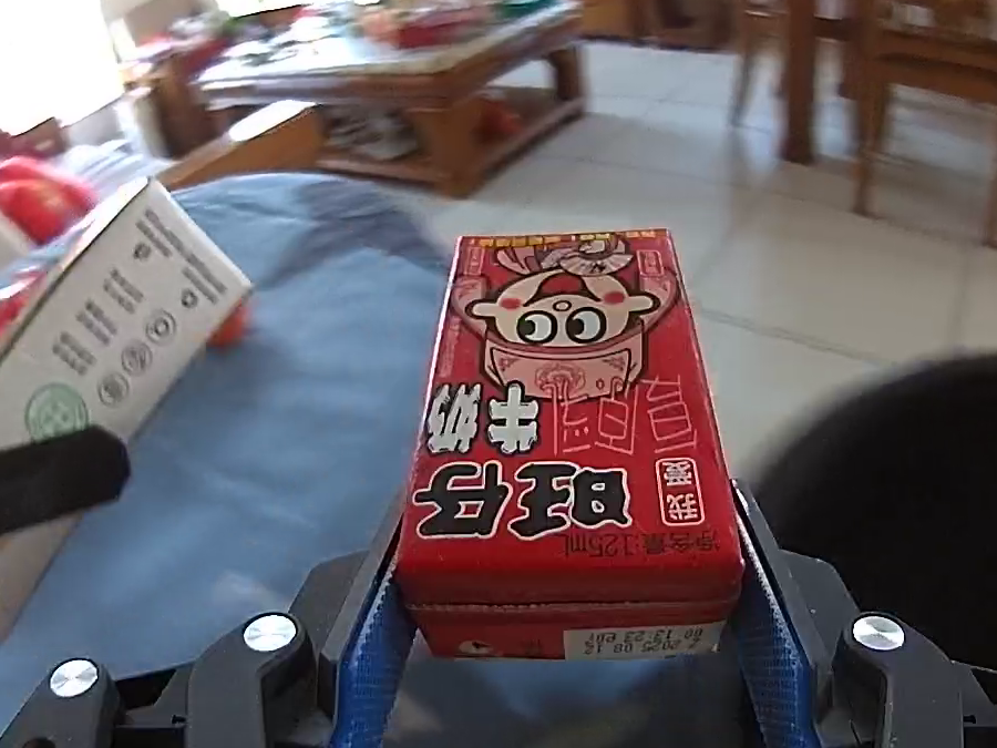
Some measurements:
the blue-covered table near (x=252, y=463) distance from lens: 28 centimeters
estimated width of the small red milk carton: 5 centimeters
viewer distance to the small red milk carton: 10 centimeters
